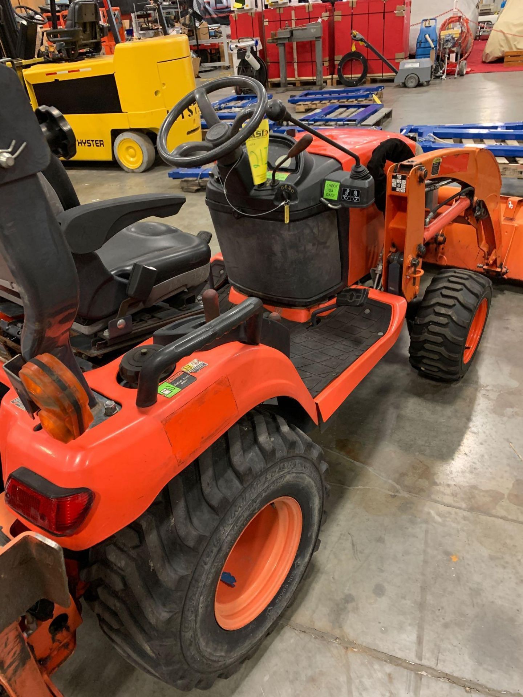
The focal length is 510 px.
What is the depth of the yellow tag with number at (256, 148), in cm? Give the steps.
Edge pixels: (262, 119), (259, 185)
Physical size ≈ 26.6 cm
Apparent size = √((262 − 259)² + (185 − 119)²) = 66 px
Depth = focal length × physical size / apparent size = 510 × 26.6 / 66 = 205.5 cm
